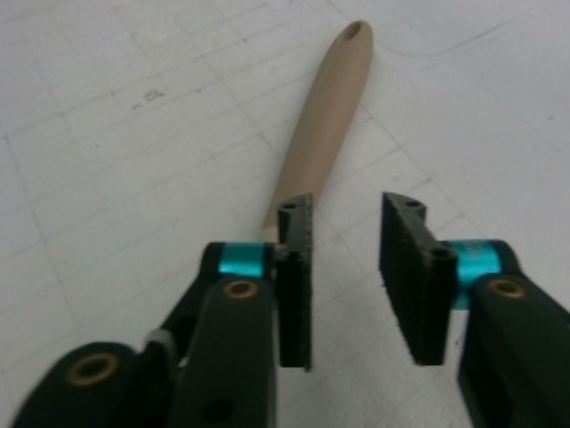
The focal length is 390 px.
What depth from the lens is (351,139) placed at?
170 millimetres

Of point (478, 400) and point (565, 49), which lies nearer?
point (478, 400)

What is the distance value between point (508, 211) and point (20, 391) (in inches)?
7.28

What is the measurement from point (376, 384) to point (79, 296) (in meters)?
0.107

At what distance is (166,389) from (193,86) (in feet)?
0.510

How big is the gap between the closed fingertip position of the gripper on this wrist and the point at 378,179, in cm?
5.7

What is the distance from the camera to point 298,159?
156 millimetres

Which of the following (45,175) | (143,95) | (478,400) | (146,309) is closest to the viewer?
(478,400)

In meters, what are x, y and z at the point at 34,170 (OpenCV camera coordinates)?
(-0.104, -0.018, 0.167)

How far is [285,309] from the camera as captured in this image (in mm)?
76

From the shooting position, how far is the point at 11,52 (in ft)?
0.661

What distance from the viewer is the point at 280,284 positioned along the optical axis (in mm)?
75

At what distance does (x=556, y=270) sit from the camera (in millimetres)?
139

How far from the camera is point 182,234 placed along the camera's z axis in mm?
151

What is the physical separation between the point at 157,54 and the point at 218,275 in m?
0.159

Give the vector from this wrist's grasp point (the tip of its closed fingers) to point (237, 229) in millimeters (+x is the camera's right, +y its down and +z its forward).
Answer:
(-34, 0, 40)

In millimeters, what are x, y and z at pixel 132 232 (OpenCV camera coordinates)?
(-58, 7, 152)

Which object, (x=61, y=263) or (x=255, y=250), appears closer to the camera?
(x=255, y=250)

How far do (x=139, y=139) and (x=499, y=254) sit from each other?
15.1 cm

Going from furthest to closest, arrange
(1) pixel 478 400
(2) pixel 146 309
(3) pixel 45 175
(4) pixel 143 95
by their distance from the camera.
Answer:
(4) pixel 143 95
(3) pixel 45 175
(2) pixel 146 309
(1) pixel 478 400

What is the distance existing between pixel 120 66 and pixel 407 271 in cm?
17.8

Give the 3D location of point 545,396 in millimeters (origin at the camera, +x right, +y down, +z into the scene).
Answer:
(31, 22, 44)

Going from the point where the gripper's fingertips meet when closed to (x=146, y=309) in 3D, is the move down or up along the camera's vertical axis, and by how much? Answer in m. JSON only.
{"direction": "down", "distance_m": 0.027}

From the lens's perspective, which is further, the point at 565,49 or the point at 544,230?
the point at 565,49

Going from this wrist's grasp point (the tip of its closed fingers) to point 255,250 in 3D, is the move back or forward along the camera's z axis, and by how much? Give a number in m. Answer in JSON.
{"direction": "back", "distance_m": 0.029}

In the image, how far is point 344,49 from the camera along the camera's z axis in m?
0.176

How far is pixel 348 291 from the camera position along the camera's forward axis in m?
0.138
